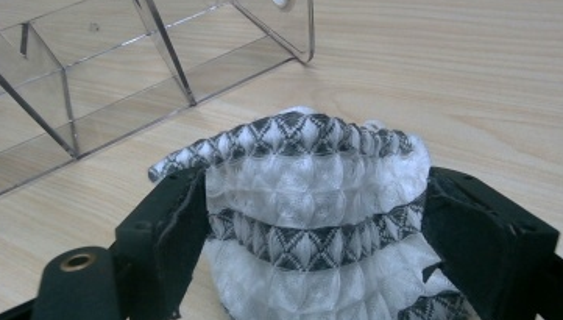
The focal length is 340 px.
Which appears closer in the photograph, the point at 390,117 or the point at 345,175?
the point at 345,175

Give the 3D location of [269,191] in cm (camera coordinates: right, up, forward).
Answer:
(-0.4, -1.0, 10.6)

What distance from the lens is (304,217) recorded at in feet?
0.336

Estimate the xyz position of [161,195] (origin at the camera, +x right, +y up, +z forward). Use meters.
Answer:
(-0.028, -0.008, 0.078)

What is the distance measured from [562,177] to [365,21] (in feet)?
0.558

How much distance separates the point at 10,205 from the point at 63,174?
0.031 m

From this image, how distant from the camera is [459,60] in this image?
21.7 centimetres

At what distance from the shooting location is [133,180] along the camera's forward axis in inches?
7.51

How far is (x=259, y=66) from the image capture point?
243 millimetres

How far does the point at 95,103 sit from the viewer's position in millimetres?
243

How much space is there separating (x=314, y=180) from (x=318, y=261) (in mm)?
25

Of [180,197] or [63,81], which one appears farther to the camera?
[63,81]

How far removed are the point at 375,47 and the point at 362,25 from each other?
3.1 cm

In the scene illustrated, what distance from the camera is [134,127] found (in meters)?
0.220

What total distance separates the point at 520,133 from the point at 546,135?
12 mm

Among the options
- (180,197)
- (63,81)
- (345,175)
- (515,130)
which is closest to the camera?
(180,197)

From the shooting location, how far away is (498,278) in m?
0.063

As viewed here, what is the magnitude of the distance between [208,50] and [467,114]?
0.188m

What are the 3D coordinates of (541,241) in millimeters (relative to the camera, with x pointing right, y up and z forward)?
(47, -15, 59)

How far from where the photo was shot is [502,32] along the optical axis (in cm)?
22.9

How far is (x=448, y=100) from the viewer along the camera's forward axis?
195 mm

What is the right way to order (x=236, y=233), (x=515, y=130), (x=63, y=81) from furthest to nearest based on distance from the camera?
(x=63, y=81)
(x=515, y=130)
(x=236, y=233)

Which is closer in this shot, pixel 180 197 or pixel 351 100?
pixel 180 197
